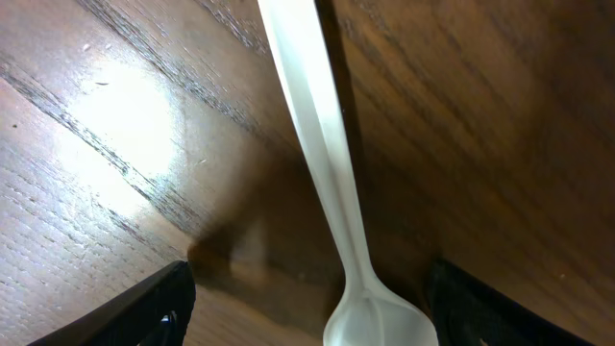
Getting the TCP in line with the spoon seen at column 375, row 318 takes 2.3 centimeters to the right and 1.5 centimeters down.
